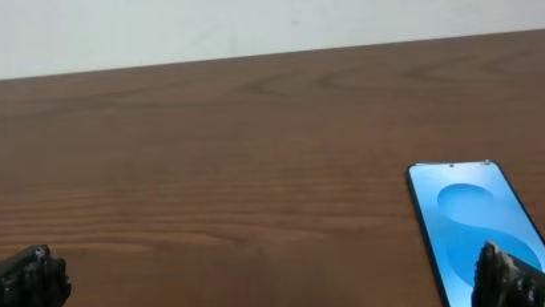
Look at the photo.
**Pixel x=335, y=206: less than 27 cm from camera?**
No

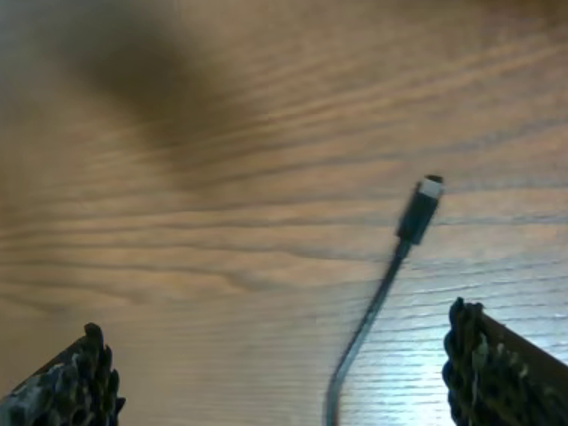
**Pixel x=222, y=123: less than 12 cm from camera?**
No

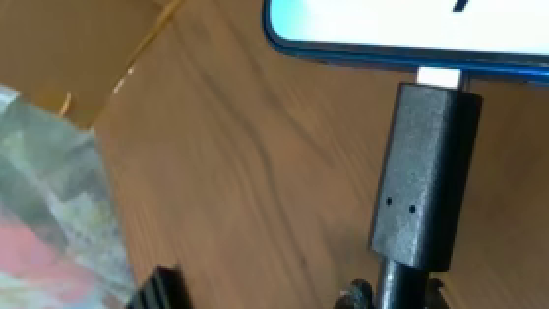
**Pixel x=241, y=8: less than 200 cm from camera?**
Yes

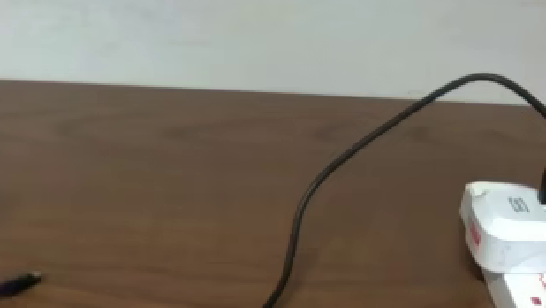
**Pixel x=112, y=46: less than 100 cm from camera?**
Yes

